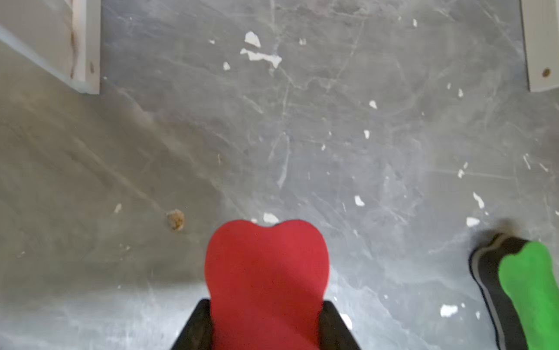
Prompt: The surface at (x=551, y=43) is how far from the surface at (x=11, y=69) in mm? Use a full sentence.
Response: The actual distance between the surface at (x=11, y=69) and the surface at (x=551, y=43) is close to 318 mm.

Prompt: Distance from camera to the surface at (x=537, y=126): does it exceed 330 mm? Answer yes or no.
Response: no

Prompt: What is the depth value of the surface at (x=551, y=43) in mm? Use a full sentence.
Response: From where the picture was taken, the surface at (x=551, y=43) is about 197 mm away.

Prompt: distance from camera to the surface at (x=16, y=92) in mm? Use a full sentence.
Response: The depth of the surface at (x=16, y=92) is 130 mm.

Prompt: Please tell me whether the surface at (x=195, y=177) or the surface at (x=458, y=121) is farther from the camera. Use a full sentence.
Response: Comparing the surface at (x=195, y=177) with the surface at (x=458, y=121), the object at greater depth is the surface at (x=458, y=121).

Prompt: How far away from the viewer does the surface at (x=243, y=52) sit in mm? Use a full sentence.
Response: The z-distance from the camera to the surface at (x=243, y=52) is 160 mm.

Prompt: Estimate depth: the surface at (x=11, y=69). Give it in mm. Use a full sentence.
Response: Judging by eye, the surface at (x=11, y=69) is 130 mm from the camera.

